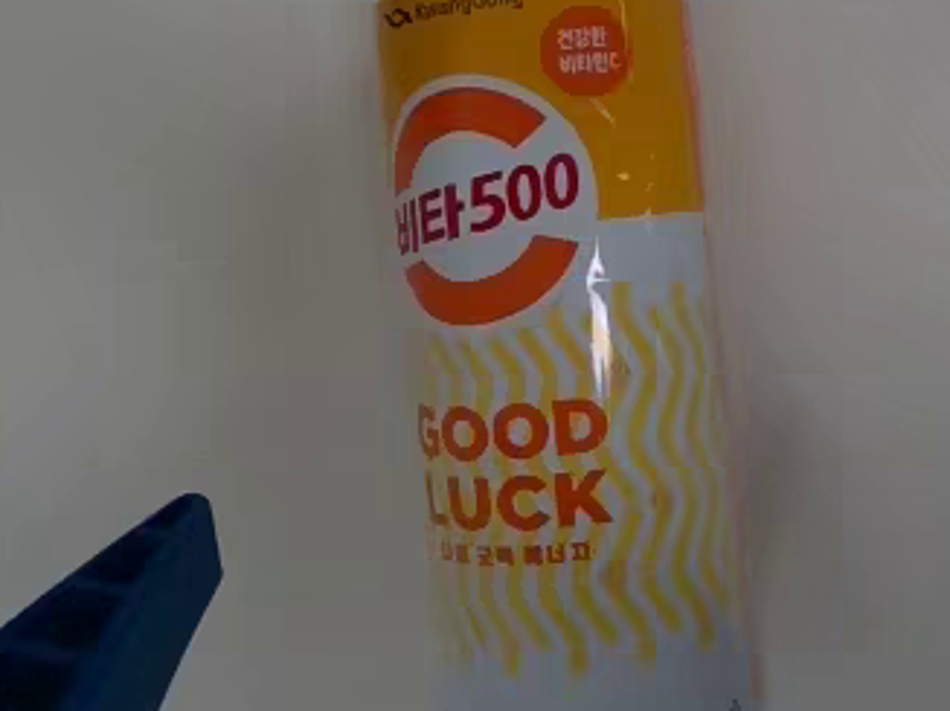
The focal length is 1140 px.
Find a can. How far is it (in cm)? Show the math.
Location: (562, 364)
Edge pixels: (419, 388), (719, 356)
Span in pixels = sqrt((719 - 419)**2 + (388 - 356)**2) = 302 px
Actual span ~ 4.6 cm
Depth = focal length * actual span / span in pixels = 1140 * 4.6 / 302 = 17.4 cm
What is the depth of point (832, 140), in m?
0.208
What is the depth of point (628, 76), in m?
0.171
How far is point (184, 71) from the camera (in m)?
0.227
